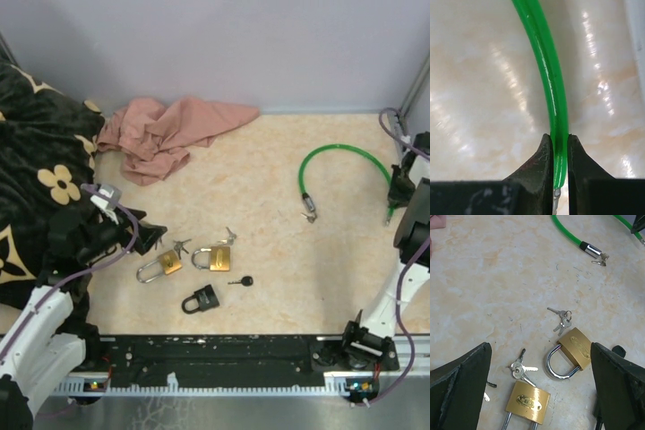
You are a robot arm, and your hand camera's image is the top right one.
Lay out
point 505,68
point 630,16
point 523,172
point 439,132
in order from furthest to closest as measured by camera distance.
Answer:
1. point 439,132
2. point 505,68
3. point 630,16
4. point 523,172

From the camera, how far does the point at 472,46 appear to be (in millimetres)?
138

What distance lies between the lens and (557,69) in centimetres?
12.7

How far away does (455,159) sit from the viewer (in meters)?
0.180

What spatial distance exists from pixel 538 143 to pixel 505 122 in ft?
0.097

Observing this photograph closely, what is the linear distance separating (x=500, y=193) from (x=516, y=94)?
11.9 centimetres

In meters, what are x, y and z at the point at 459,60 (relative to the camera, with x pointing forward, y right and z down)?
(0.143, -0.047, -0.029)

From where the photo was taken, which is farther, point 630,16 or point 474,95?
point 474,95

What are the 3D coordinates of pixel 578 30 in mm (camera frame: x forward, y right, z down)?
(128, 24, -46)

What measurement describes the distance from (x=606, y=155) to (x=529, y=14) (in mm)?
117

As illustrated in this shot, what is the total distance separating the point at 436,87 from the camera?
0.152m

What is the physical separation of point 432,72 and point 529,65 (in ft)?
0.201

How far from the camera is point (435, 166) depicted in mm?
184

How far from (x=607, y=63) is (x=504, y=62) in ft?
0.212

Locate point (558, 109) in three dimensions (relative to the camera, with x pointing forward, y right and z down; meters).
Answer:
(0.133, 0.013, 0.001)

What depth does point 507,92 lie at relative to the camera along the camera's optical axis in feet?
0.492

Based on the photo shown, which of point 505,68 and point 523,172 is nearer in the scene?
point 523,172

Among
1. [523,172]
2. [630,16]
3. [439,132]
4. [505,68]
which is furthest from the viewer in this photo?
[439,132]

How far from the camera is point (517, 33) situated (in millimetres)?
132

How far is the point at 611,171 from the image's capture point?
6.90 inches

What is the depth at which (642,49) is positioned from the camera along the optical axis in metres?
0.129

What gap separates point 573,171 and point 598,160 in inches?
3.77
